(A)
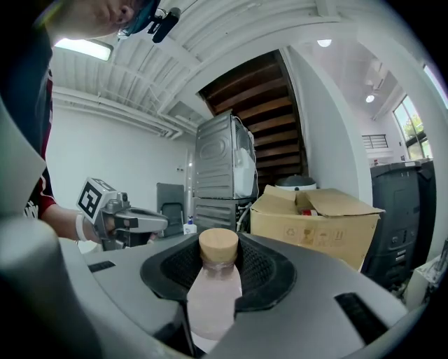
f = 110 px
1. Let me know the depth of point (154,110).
172 centimetres.
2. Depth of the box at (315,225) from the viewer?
28 centimetres.
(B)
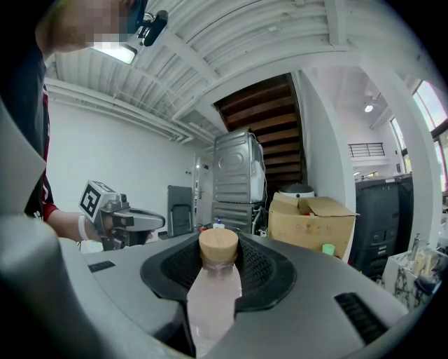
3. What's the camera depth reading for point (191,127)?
200 centimetres.
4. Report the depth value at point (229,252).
8 centimetres.
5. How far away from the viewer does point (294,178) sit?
217 centimetres.
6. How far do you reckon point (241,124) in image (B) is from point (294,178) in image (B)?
166 centimetres.
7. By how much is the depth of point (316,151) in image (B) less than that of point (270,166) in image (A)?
90 centimetres.
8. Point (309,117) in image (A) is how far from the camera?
107 centimetres.
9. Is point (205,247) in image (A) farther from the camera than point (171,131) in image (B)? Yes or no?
No.
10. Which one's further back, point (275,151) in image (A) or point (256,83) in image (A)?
Point (275,151) in image (A).
